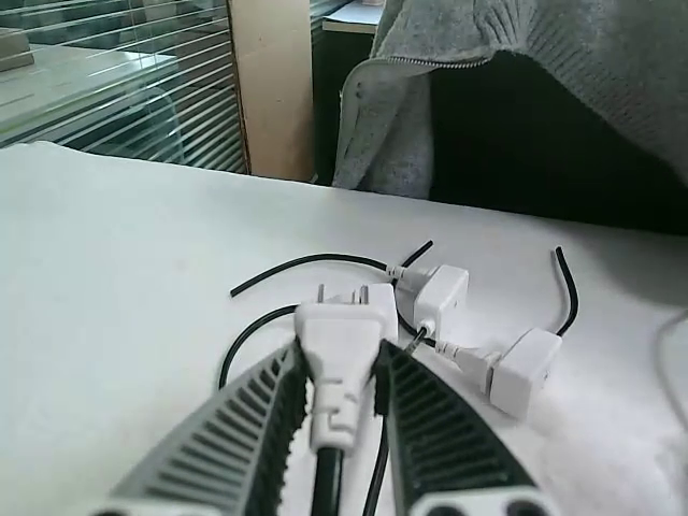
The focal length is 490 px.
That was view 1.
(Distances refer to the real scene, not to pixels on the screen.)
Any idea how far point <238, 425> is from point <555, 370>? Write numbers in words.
twenty-three centimetres
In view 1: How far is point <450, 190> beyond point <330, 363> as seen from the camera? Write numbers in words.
thirty-five centimetres
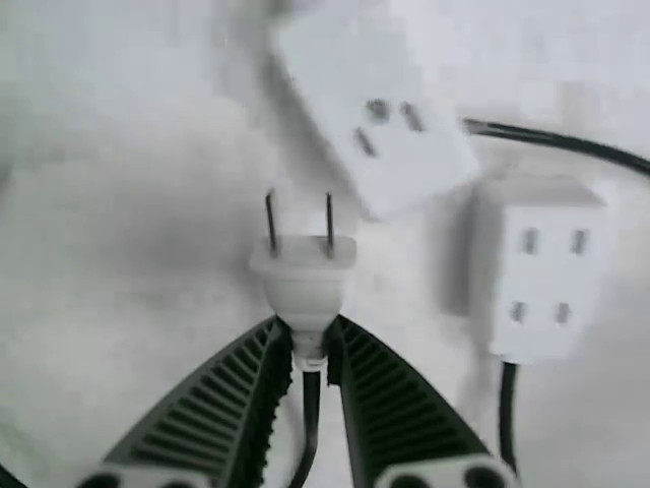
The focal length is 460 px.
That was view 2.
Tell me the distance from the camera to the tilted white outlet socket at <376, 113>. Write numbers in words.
eleven centimetres
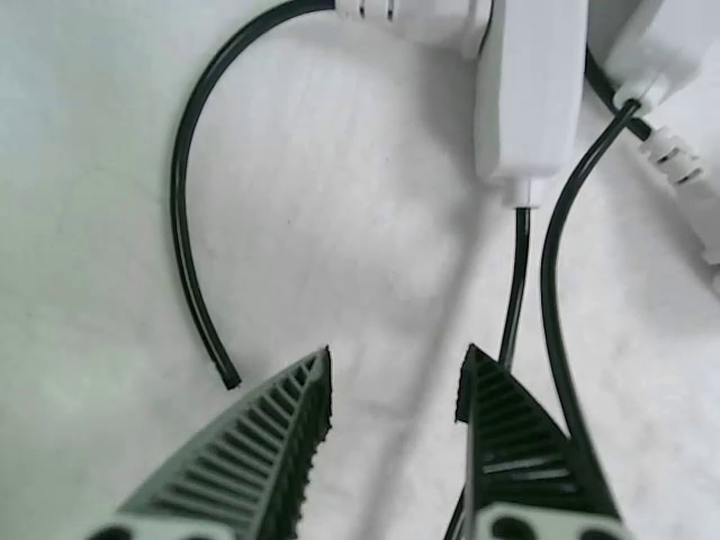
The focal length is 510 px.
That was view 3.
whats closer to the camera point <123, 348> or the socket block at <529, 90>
the socket block at <529, 90>
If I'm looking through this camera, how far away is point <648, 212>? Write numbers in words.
fifteen centimetres
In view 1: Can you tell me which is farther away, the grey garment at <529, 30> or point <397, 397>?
the grey garment at <529, 30>
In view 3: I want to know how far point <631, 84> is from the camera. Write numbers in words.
thirteen centimetres
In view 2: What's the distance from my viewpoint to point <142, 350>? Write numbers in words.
sixteen centimetres
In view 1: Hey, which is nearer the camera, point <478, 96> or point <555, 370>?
point <555, 370>
